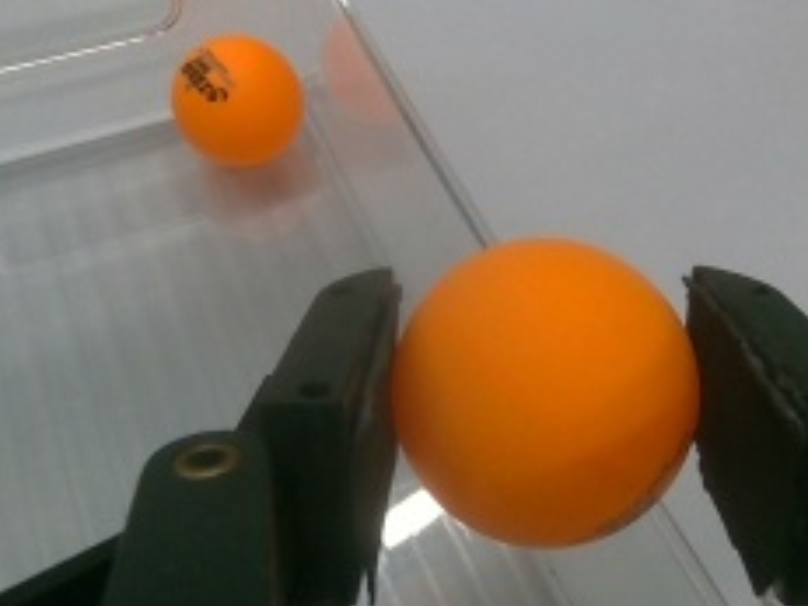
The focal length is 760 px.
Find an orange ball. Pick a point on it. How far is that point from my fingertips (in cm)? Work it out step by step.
Where the fingertips would meet: pixel (533, 334), depth ~ 11.4 cm
Orange ball: pixel (236, 89), depth ~ 22.1 cm
Forward = object depth - fingertip depth = 22.1 - 11.4 = 10.7 cm
Right of the fingertips ~ -7.8 cm
Down from the fingertips ~ -6.4 cm
Total distance = sqrt(forward**2 + right**2 + down**2) = sqrt(10.7**2 + (-7.8)**2 + (-6.4)**2) = 14.7 cm
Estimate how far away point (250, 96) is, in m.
0.223
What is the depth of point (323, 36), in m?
0.293
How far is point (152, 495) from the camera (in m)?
0.064
